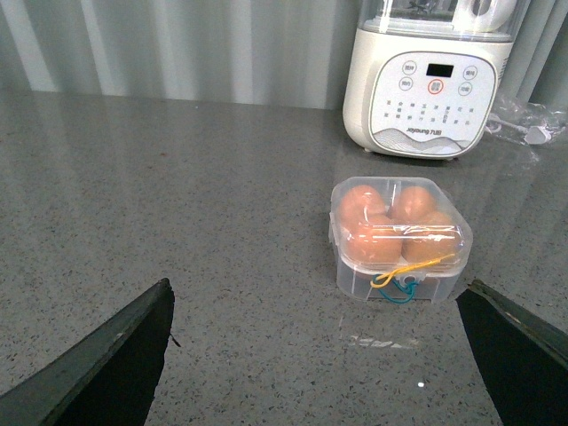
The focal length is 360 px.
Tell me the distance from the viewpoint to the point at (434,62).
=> 43.3 centimetres
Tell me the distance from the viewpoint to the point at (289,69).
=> 70.9 centimetres
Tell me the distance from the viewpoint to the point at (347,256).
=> 26.7 centimetres
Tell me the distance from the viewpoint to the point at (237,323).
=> 25.3 centimetres
